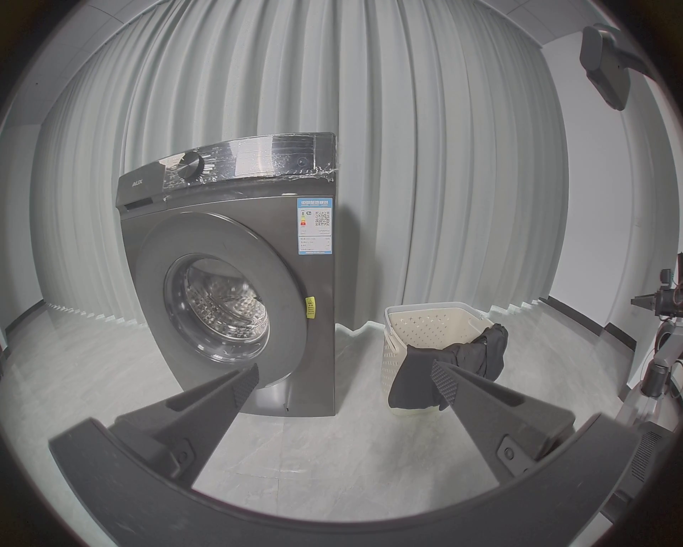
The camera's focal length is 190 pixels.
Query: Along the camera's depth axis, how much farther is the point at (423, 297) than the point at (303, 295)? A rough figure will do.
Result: 646 mm farther.
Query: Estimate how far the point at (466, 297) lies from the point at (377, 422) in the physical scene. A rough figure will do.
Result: Roughly 994 mm in a straight line.
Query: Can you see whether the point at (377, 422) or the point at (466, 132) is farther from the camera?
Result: The point at (466, 132) is the more distant one.
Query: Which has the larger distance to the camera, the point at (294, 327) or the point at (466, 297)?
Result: The more distant is the point at (466, 297).
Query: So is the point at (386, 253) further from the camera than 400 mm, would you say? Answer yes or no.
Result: Yes
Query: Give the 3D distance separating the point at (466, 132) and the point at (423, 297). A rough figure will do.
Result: About 1009 mm.
